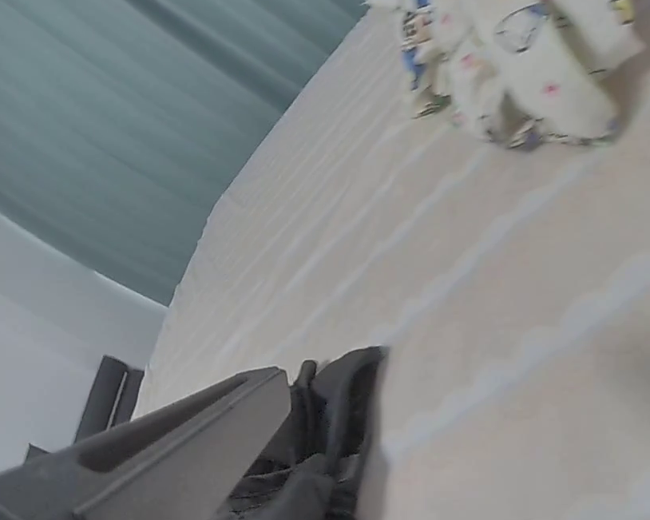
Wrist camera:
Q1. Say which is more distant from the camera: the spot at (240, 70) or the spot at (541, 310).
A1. The spot at (240, 70), it's more distant.

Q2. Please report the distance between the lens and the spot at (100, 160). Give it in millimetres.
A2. It's roughly 2020 millimeters from the lens.

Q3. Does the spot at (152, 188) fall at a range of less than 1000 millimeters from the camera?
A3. no

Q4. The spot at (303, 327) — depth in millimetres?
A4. It's 420 millimeters away.

